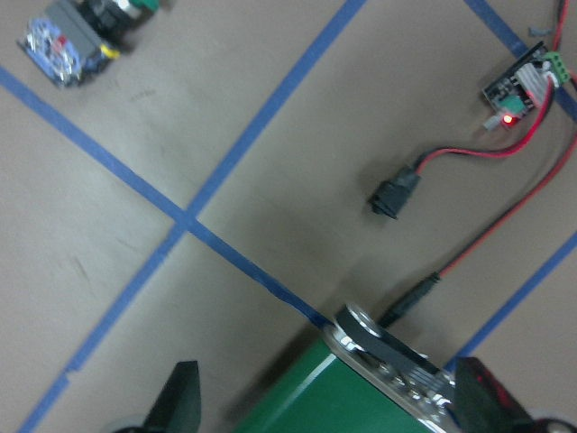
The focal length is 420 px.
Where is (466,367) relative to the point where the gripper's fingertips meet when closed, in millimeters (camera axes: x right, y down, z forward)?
(44, -9, -25)

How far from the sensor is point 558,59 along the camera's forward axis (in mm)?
274

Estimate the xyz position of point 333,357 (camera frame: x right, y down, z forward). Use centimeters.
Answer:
(2.6, 8.5, 25.6)

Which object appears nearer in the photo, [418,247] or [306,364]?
[306,364]

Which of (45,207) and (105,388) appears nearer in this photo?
(45,207)

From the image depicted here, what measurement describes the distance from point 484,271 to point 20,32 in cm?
36.5

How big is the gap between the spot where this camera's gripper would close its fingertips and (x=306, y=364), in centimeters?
10.7

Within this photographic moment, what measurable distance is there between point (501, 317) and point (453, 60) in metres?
0.204

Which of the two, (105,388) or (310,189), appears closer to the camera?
(310,189)

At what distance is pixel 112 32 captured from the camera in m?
0.264

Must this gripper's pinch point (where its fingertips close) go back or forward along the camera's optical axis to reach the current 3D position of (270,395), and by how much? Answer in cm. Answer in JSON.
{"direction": "forward", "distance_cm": 10.9}

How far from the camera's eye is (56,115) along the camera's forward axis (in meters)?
0.276

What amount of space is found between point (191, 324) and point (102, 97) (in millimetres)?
174

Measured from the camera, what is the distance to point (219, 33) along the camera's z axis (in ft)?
0.889

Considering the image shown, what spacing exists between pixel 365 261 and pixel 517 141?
139 millimetres

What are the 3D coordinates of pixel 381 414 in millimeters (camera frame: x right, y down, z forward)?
(58, 126, 269)

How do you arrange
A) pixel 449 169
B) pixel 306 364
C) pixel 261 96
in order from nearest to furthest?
1. pixel 306 364
2. pixel 261 96
3. pixel 449 169

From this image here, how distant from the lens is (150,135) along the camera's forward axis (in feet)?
0.931

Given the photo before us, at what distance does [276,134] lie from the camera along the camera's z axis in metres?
0.289

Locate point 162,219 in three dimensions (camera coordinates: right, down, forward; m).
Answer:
(-0.092, 0.001, 0.299)

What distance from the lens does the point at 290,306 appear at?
0.321 m

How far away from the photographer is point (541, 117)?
0.949 feet

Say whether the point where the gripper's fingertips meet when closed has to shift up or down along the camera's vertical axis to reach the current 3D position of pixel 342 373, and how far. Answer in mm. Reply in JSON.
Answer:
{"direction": "down", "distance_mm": 39}

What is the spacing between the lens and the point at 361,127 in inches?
11.49

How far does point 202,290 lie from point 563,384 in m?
0.318

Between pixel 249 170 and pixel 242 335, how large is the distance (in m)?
0.129

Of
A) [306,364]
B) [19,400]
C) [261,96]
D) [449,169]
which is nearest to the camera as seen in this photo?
[306,364]
